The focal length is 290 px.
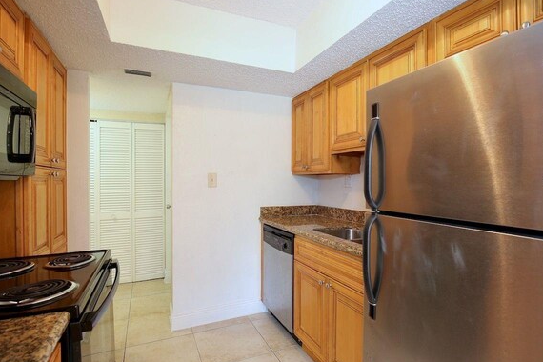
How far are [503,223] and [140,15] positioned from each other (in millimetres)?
2173

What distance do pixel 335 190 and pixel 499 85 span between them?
207 cm

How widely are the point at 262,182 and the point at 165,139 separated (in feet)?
5.43

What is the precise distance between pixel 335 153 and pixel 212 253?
1441mm

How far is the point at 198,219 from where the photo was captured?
2660mm

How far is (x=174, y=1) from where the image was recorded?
195cm

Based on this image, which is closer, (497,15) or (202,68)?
(497,15)

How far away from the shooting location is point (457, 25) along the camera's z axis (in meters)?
1.36

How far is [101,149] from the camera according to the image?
140 inches

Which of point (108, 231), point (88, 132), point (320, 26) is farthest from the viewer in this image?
point (108, 231)

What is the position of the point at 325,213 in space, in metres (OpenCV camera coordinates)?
(0.55, 0.34, 2.94)

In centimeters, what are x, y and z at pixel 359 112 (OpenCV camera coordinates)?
(63, -48, 202)

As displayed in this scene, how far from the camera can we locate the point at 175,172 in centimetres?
259

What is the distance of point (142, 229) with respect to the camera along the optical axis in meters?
3.74

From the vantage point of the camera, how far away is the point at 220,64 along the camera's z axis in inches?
84.9

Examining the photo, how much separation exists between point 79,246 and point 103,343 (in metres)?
1.34

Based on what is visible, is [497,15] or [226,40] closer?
[497,15]

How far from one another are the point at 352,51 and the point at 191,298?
240 centimetres

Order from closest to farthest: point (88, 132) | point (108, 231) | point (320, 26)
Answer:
point (320, 26) < point (88, 132) < point (108, 231)

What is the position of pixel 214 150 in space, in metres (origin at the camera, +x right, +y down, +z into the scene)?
(-0.52, -0.28, 2.71)

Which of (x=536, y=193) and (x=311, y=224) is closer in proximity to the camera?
(x=536, y=193)

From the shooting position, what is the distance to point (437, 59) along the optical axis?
1440mm

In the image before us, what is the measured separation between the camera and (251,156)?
9.32 feet
